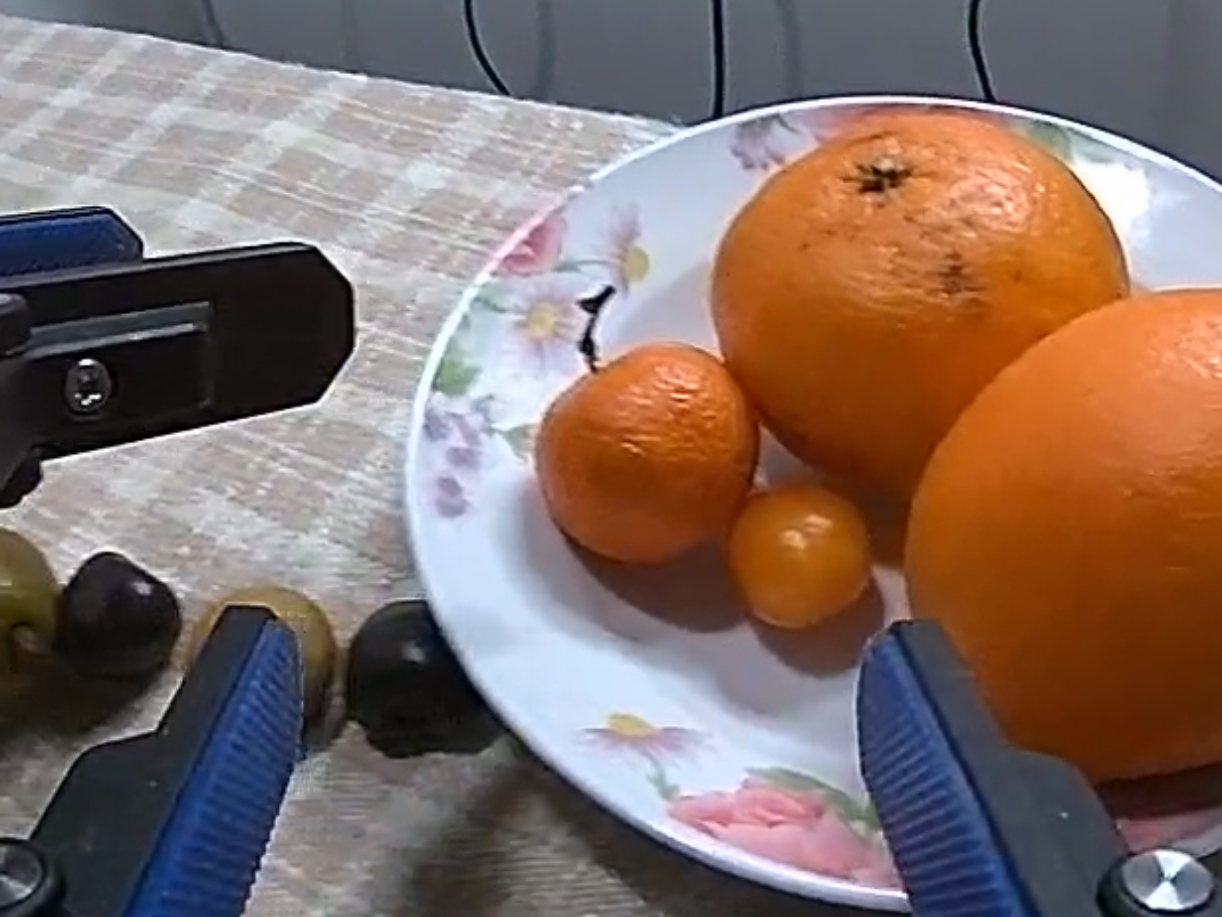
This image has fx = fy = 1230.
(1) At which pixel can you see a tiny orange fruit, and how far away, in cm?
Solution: (802, 554), 18.5cm
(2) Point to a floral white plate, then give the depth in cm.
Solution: (500, 350), 22.6cm
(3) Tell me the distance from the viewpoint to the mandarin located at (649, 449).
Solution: 18.8cm
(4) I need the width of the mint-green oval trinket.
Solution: I'd need a view that shows the mint-green oval trinket, and this one doesn't.
